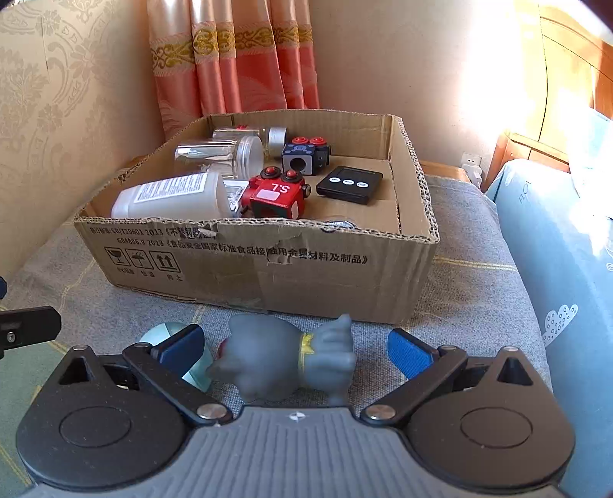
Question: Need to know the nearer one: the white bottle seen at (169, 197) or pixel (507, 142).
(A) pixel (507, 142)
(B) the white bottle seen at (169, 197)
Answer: B

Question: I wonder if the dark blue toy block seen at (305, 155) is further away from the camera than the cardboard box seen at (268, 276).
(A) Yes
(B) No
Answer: A

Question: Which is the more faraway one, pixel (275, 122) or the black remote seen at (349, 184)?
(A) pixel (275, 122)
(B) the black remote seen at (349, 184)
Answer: A

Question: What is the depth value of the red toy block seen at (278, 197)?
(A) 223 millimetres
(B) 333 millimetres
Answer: A

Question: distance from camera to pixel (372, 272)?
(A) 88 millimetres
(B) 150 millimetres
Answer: B

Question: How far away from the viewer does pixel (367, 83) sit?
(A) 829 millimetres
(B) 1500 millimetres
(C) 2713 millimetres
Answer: A

